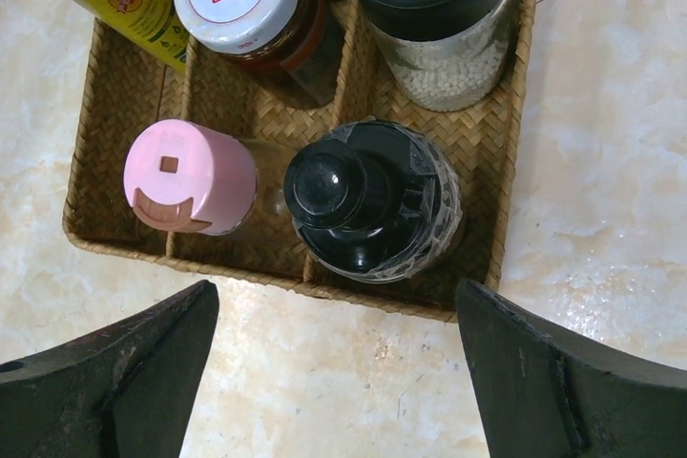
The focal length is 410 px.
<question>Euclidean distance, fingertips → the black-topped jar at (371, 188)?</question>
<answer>about 0.045 m</answer>
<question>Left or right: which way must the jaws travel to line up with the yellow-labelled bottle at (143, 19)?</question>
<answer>left</answer>
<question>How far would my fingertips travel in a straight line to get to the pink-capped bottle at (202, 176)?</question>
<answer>about 0.070 m</answer>
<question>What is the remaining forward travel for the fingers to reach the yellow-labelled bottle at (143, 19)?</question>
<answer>about 0.153 m</answer>
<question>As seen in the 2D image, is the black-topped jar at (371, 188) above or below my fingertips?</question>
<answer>above</answer>
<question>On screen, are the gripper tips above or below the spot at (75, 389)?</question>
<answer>above</answer>
